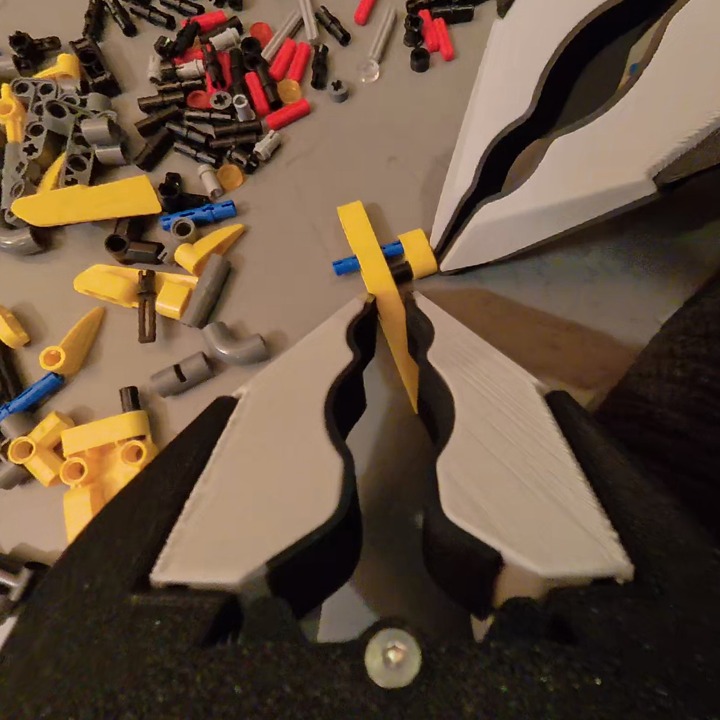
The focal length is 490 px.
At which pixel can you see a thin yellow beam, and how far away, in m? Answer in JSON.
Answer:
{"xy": [369, 252], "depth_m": 0.153}

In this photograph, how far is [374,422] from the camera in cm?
14.8

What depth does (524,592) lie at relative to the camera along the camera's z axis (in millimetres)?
63

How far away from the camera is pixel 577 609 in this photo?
5.9cm

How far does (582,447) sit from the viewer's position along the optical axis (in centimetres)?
8.1

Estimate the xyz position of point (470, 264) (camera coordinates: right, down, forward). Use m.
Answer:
(0.035, -0.029, 0.145)

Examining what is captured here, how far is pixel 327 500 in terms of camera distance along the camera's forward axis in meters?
0.075

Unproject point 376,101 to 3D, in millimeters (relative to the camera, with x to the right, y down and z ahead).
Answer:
(7, -93, 172)

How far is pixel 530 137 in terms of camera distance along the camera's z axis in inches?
5.03

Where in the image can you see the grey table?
(439,156)

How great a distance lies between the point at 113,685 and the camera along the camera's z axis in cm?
5.6

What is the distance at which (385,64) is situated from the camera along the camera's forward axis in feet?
0.576

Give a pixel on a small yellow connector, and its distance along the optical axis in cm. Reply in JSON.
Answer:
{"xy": [417, 251], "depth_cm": 15.2}
